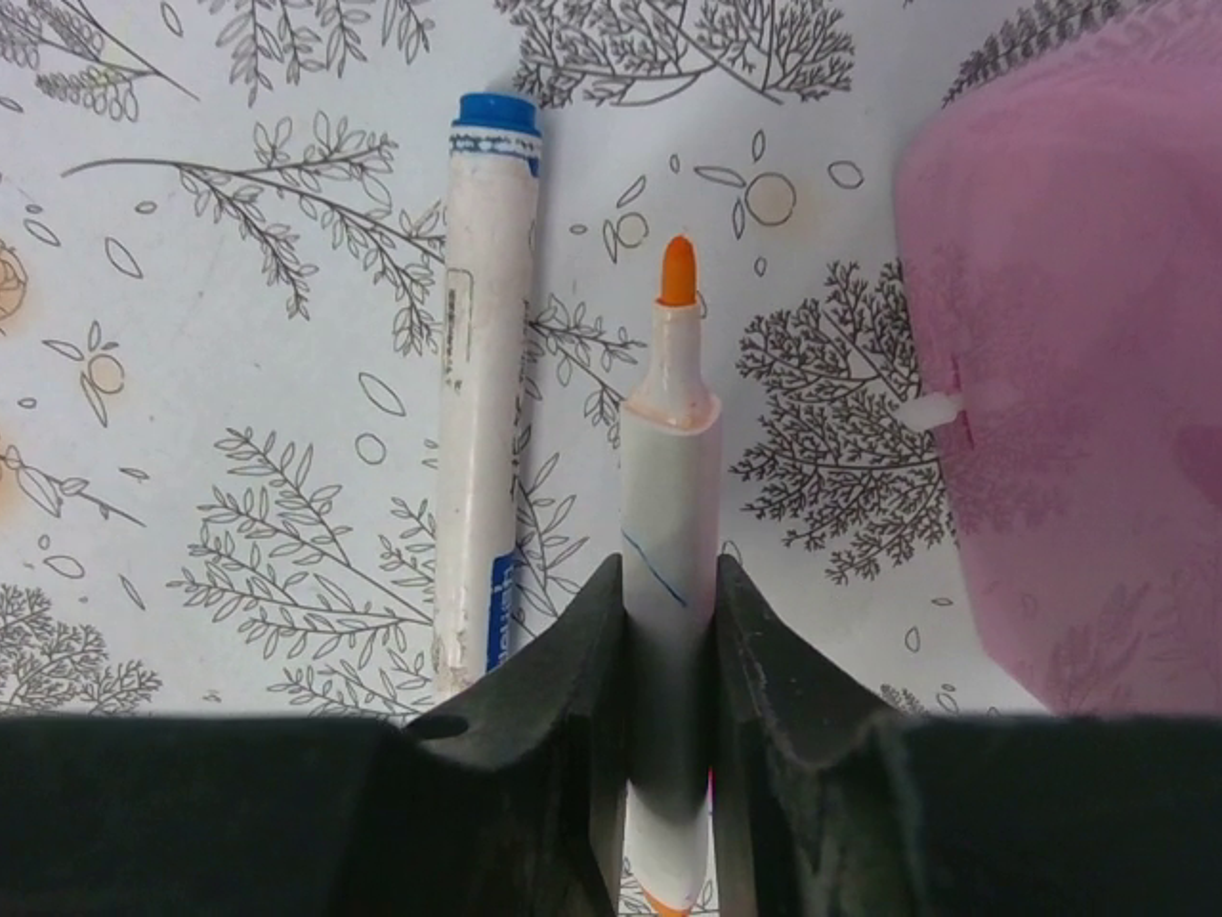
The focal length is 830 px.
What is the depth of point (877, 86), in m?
0.143
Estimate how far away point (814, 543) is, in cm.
16.3
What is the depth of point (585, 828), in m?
0.080
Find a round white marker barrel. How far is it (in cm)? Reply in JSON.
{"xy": [495, 134], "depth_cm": 13.5}
